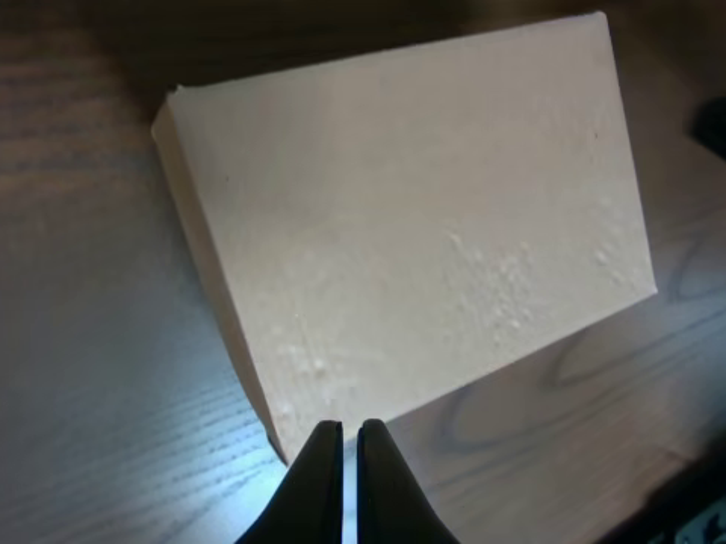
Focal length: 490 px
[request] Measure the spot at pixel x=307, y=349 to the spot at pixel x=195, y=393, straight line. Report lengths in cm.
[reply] 12.1 cm
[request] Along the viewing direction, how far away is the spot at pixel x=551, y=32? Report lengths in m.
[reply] 0.211 m
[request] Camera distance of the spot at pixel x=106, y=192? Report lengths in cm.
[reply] 24.0 cm
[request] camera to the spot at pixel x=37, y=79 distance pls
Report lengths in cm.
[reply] 22.4 cm
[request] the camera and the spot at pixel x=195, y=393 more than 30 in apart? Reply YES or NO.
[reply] NO
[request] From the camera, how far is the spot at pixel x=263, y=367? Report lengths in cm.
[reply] 17.1 cm
